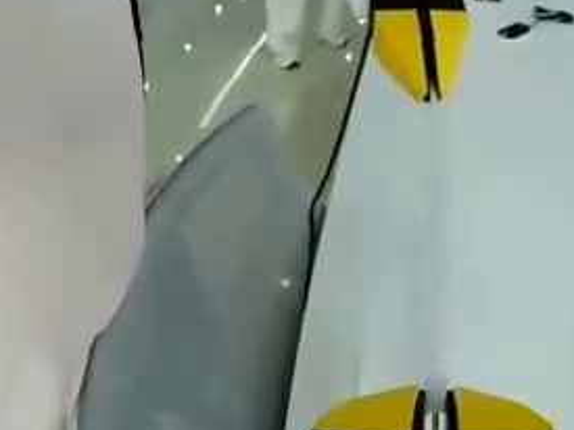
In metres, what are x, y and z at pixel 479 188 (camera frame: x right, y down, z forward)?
(0.255, -0.033, 0.547)

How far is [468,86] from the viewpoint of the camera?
0.712 m

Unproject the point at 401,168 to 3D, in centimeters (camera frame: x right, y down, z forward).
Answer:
(15.6, -6.4, 58.3)

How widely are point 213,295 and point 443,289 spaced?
0.808ft

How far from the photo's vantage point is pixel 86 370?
0.258m

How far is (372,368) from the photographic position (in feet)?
1.331

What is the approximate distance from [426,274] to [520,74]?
0.534 metres

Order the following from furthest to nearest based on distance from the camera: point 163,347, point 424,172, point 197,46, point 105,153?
1. point 197,46
2. point 424,172
3. point 163,347
4. point 105,153

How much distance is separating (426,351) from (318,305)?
0.121 metres

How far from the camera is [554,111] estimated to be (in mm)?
659

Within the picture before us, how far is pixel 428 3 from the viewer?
0.195 metres

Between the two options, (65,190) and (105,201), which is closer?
(65,190)

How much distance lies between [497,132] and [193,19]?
287.6 cm

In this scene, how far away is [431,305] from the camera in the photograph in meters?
0.443

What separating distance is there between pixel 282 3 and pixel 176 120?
79.2 cm

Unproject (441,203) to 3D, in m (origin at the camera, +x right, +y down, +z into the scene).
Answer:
(0.196, -0.014, 0.537)

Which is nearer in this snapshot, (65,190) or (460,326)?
(65,190)

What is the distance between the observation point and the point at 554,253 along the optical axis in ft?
1.532

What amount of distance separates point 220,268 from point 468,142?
423mm

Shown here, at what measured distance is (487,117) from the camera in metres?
0.651

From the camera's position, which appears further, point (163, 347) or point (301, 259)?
point (301, 259)

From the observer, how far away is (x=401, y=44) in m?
0.193

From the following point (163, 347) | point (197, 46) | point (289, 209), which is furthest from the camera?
point (197, 46)
